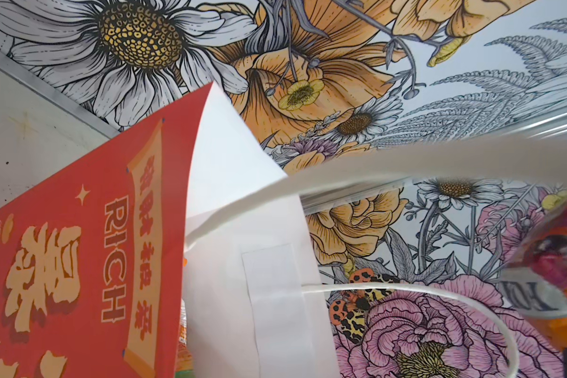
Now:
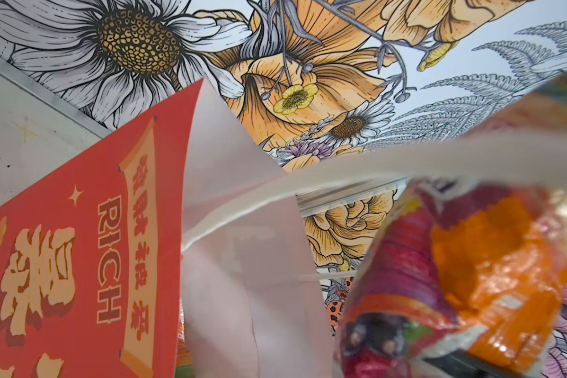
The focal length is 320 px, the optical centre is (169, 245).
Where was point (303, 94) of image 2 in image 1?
[309, 89]
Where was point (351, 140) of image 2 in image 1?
[358, 137]
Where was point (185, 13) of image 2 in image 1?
[188, 5]
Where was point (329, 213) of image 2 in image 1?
[333, 211]
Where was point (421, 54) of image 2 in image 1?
[431, 49]
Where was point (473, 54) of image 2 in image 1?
[486, 49]
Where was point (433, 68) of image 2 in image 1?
[443, 63]
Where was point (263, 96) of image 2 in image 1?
[268, 92]
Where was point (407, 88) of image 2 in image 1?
[416, 84]
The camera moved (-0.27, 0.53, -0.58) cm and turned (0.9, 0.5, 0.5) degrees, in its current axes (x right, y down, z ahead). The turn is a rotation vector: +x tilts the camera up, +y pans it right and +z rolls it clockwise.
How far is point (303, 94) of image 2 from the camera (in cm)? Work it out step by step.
Same point in image 1: (309, 89)
Lens distortion: small, but non-square pixels can throw off triangulation
Depth by eye ≈ 48.7 cm
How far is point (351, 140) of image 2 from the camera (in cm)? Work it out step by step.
Same point in image 1: (358, 137)
Lens distortion: small, but non-square pixels can throw off triangulation
Depth by eye ≈ 60.5 cm
